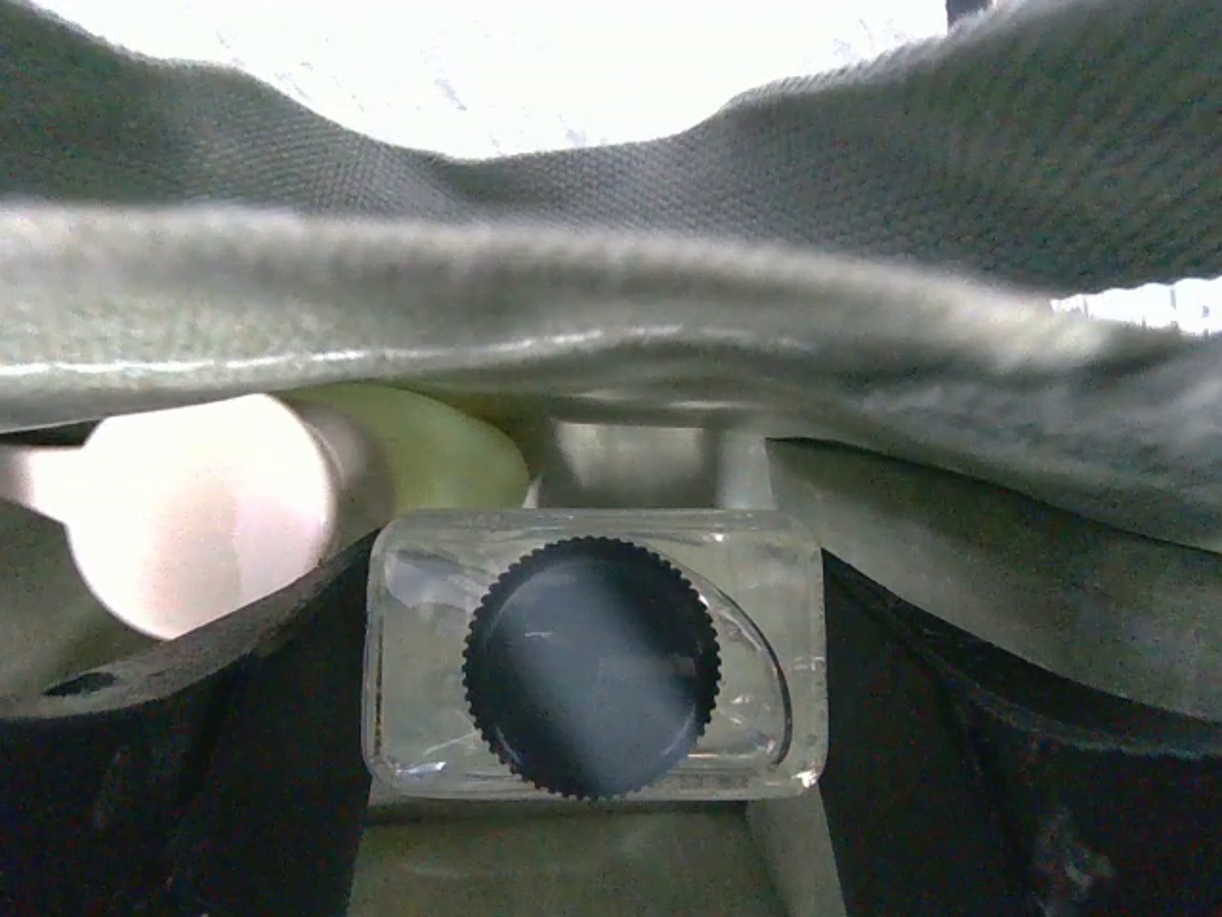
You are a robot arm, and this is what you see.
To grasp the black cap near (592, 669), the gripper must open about 0.034 meters.
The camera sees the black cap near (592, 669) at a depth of 0.099 meters.
